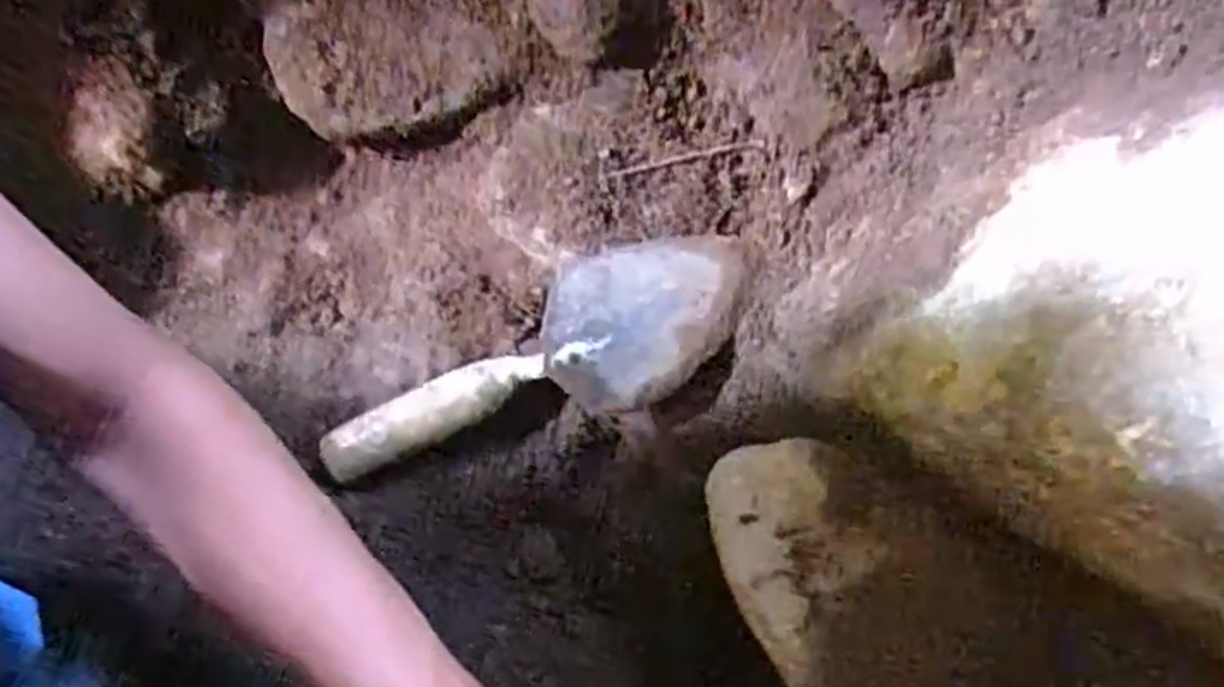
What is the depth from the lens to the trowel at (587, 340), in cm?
56.1
